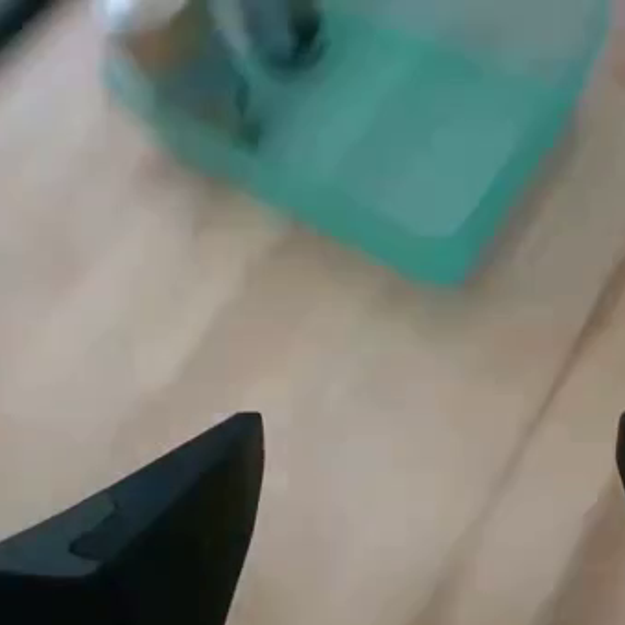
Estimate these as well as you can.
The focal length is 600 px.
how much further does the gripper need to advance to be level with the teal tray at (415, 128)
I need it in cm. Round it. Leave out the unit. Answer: 32
